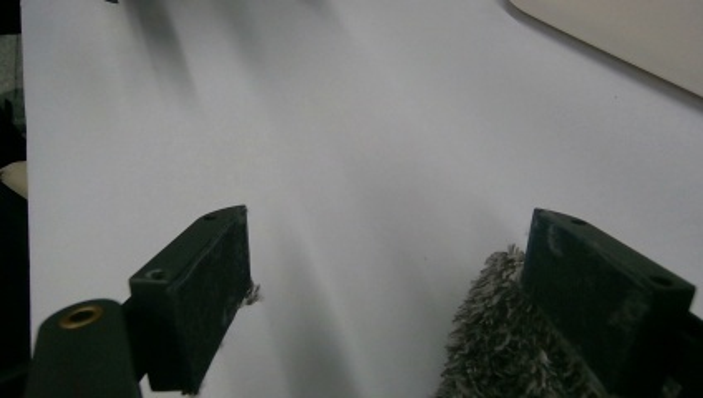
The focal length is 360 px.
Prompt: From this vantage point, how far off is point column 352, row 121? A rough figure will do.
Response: I'd estimate 18 centimetres.

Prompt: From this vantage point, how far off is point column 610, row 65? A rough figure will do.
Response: I'd estimate 19 centimetres.

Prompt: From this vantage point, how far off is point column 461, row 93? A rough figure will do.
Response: I'd estimate 18 centimetres.

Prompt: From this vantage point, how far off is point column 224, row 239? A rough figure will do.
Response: I'd estimate 8 centimetres.

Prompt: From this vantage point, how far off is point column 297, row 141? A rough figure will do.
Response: I'd estimate 17 centimetres.

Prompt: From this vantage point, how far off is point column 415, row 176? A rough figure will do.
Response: I'd estimate 16 centimetres.

